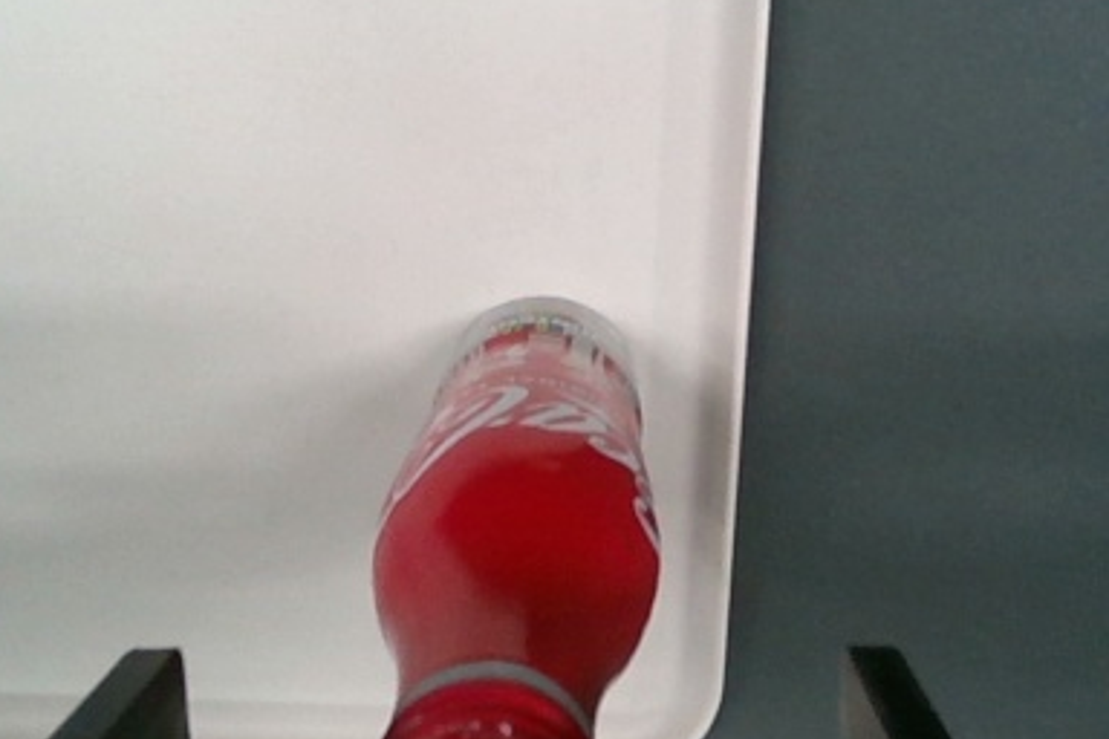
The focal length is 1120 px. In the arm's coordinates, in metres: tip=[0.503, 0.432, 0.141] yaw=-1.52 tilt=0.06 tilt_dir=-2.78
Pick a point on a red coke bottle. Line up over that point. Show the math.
Red coke bottle: pixel (518, 529)
Spot straight below the gripper: (504, 668)
Gap right in the picture ≈ 0.002 m
Gap up in the picture ≈ 0.010 m
Picture right, in the arm's axes = (cos(yaw), sin(yaw)) = (cos(-1.52), sin(-1.52)) = (0.051, -0.999)
Picture up, in the arm's axes = (-sin(yaw), cos(yaw)) = (0.999, 0.051)
Move = gap right × picture right + gap up × picture up = 0.002 × (0.051, -0.999) + 0.010 × (0.999, 0.051) = (0.010, -0.001) m
New position = tip + move = (0.503, 0.432) + (0.010, -0.001) = (0.513, 0.431) m
Length of the move = √(0.010² + (-0.001)²) = 0.010 m
Lined up to begin with (within 0.02 m)? 0.010 < 0.02, so yes
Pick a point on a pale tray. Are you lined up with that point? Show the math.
Pale tray: pixel (73, 171)
Spot straight below the gripper: (504, 668)
Gap right in the picture ≈ -0.119 m
Gap up in the picture ≈ 0.059 m
Picture right, in the arm's axes = (cos(yaw), sin(yaw)) = (cos(-1.52), sin(-1.52)) = (0.051, -0.999)
Picture up, in the arm's axes = (-sin(yaw), cos(yaw)) = (0.999, 0.051)
Move = gap right × picture right + gap up × picture up = -0.119 × (0.051, -0.999) + 0.059 × (0.999, 0.051) = (0.053, 0.122) m
New position = tip + move = (0.503, 0.432) + (0.053, 0.122) = (0.556, 0.554) m
Length of the move = √(0.053² + 0.122²) = 0.133 m
Lined up (within 0.02 m)? 0.133 ≥ 0.02, so no
